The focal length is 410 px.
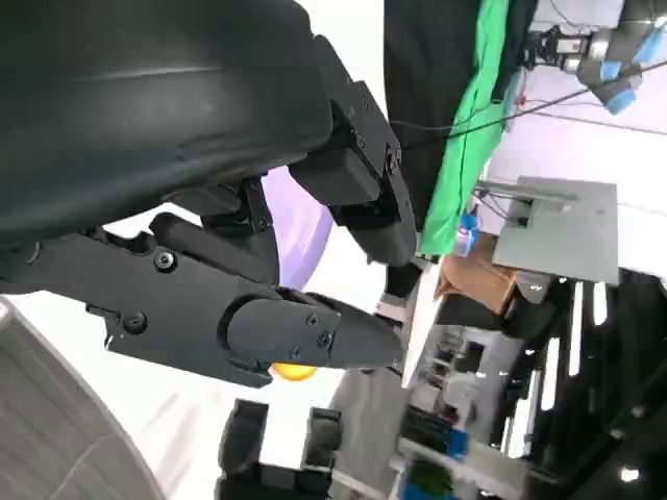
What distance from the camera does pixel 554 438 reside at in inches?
202.96

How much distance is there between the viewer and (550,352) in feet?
17.338

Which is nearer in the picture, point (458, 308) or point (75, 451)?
point (75, 451)

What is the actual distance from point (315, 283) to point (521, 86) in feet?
4.361

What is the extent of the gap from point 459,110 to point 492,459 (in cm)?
591.8

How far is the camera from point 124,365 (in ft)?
0.876

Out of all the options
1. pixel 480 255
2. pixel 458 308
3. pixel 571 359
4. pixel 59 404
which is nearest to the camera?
pixel 59 404

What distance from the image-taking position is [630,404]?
398.5 centimetres

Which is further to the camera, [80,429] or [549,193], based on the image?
[549,193]

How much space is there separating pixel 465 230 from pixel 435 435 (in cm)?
525.8

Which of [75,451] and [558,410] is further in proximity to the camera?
[558,410]

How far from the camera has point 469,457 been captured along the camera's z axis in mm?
5589

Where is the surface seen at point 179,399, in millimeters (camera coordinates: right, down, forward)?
(-130, 122, 334)

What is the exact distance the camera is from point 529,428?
5.338 meters

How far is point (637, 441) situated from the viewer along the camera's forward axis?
3.825 meters

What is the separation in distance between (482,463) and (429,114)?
5926 mm

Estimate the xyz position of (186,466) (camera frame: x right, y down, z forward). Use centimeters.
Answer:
(-13.7, 19.4, 36.5)

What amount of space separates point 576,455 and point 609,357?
1322 millimetres

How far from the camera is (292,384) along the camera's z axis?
0.572 meters

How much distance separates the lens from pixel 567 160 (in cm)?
206.8

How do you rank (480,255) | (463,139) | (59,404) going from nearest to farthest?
(463,139) < (59,404) < (480,255)

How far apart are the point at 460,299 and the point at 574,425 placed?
4517 mm

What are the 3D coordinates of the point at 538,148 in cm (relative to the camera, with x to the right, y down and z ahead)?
(102.4, -53.3, 209.7)
